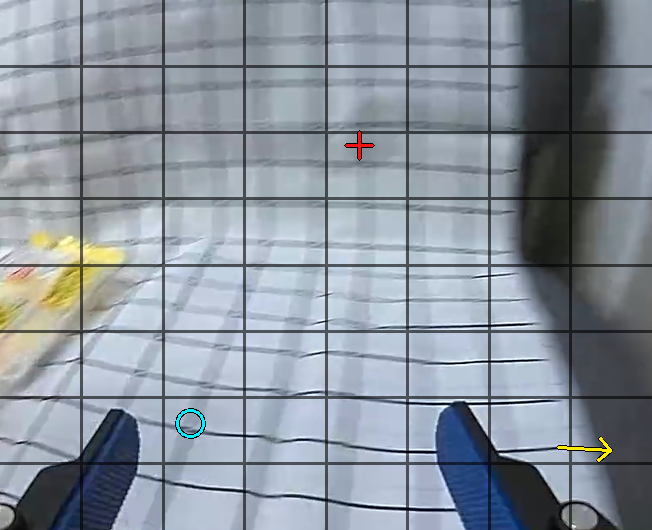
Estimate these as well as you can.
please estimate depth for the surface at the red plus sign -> Around 447 millimeters.
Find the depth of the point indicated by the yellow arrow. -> Around 257 millimeters.
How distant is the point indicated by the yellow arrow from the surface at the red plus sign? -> Around 319 millimeters.
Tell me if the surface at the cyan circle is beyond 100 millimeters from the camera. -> Yes.
